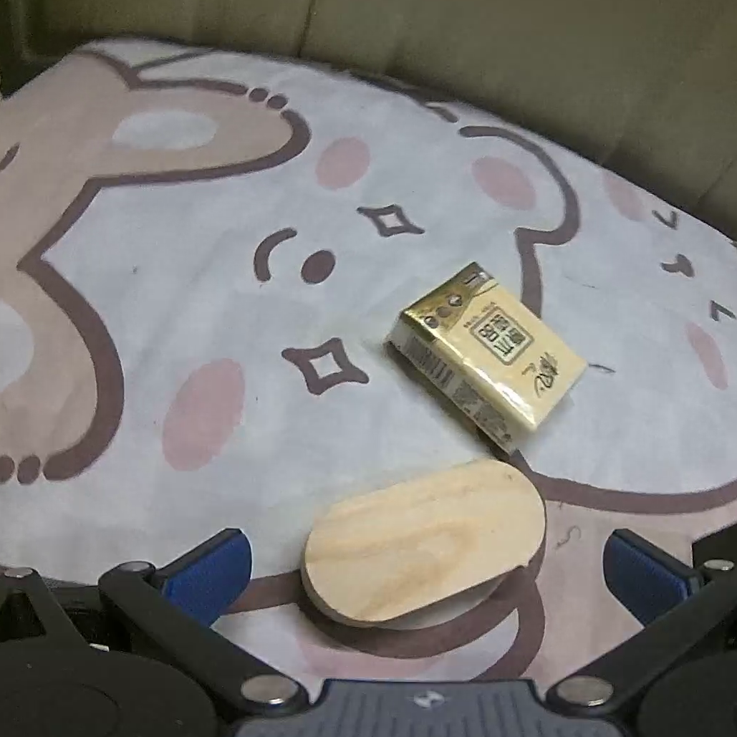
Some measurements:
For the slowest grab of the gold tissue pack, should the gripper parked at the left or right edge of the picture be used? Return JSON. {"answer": "left"}
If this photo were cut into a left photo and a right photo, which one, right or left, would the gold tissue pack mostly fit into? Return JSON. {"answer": "right"}
